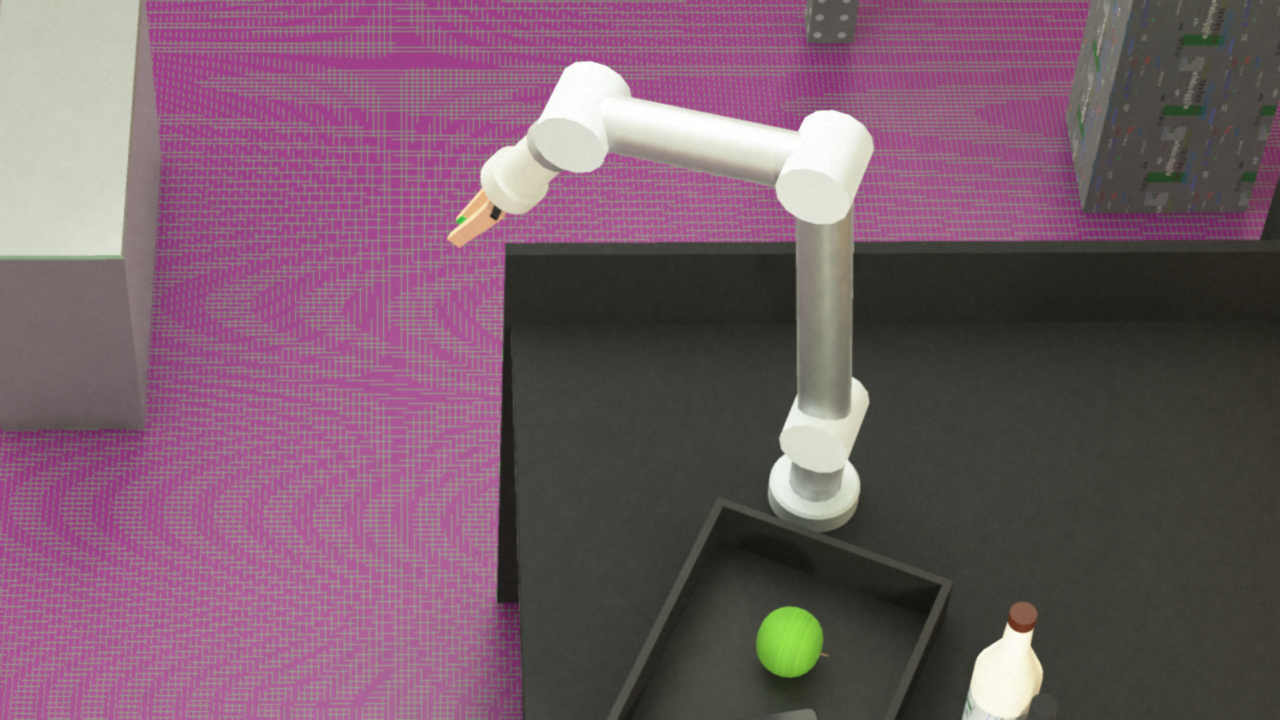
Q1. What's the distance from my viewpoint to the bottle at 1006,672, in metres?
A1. 3.47 meters

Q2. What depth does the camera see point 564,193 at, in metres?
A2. 5.02 meters

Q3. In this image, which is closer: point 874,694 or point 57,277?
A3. point 874,694

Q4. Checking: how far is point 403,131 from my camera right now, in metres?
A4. 5.09 meters

